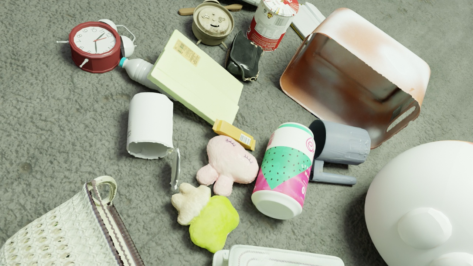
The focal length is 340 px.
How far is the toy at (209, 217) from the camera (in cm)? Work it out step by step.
Edge pixels: (172, 195), (229, 233)
Actual size ≈ 11.2 cm
Apparent size = √((229 - 172)² + (233 - 195)²) = 69 px
Depth = focal length × actual size / apparent size = 340 × 11.2 / 69 = 55.2 cm
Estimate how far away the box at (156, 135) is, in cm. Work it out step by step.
Edge pixels: (172, 101), (172, 190)
Actual size ≈ 15.0 cm
Apparent size = 190 - 101 = 89 px
Depth = focal length × actual size / apparent size = 340 × 15.0 / 89 = 57.3 cm
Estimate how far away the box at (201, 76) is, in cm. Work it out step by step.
Edge pixels: (160, 53), (236, 113)
Actual size ≈ 18.9 cm
Apparent size = √((236 - 160)² + (113 - 53)²) = 97 px
Depth = focal length × actual size / apparent size = 340 × 18.9 / 97 = 66.2 cm
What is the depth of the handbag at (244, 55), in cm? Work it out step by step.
Edge pixels: (252, 42), (234, 76)
Actual size ≈ 8.5 cm
Apparent size = √((252 - 234)² + (76 - 42)²) = 38 px
Depth = focal length × actual size / apparent size = 340 × 8.5 / 38 = 76.1 cm
